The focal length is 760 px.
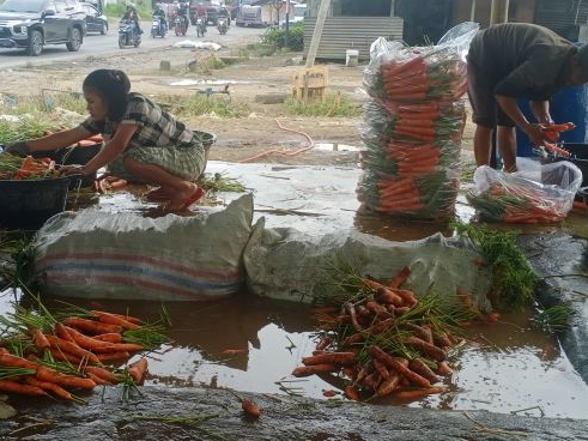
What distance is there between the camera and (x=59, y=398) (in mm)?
3075

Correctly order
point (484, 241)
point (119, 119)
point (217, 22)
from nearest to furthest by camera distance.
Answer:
point (484, 241)
point (119, 119)
point (217, 22)

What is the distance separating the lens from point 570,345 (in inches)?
153

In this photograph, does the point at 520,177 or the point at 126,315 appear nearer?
the point at 126,315

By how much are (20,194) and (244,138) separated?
482 cm

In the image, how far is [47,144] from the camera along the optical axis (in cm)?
570

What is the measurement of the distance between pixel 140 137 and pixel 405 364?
3.13 meters

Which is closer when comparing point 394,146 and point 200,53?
point 394,146

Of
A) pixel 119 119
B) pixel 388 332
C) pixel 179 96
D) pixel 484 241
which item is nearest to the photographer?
pixel 388 332

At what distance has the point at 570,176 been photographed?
19.8 ft

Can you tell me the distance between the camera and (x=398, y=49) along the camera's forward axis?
5.88 m

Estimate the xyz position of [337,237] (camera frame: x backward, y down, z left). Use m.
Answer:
(-4.36, 0.10, -0.24)

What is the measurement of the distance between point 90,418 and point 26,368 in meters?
0.41

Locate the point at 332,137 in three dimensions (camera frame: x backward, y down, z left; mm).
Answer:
(-10103, -1091, -498)

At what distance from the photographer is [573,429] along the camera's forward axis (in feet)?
9.70

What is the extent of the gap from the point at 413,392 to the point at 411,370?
0.13 m

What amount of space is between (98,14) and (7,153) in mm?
28782

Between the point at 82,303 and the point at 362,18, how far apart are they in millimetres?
19423

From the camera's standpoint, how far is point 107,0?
181 ft

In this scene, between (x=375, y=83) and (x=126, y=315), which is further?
(x=375, y=83)

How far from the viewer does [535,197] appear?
19.5ft

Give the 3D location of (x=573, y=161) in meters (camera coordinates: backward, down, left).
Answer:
(-6.43, -0.48, -2.28)

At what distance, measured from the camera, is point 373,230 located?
5724 millimetres
